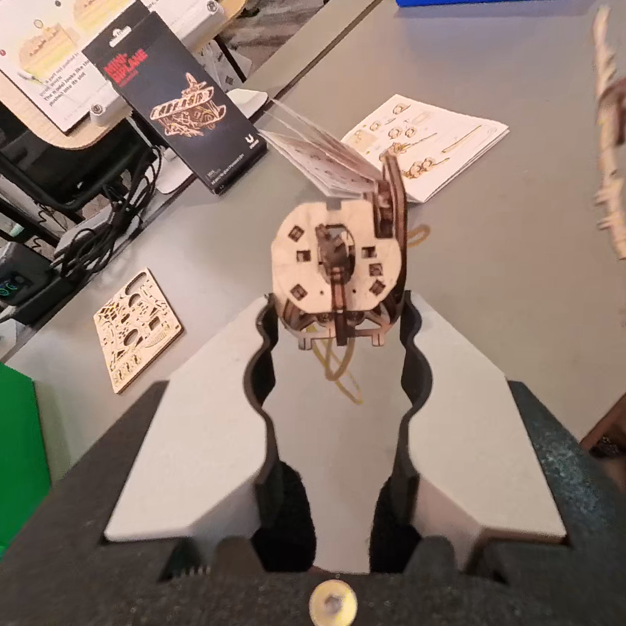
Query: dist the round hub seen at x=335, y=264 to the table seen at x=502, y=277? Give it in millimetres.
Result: 180mm
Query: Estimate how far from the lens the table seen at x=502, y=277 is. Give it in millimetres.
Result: 240mm
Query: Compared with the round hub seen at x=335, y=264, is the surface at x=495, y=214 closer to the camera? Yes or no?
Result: No
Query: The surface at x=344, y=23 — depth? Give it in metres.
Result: 0.644m
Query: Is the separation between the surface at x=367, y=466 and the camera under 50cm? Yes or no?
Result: Yes
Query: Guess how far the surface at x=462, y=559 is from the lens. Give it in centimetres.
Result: 6.2cm
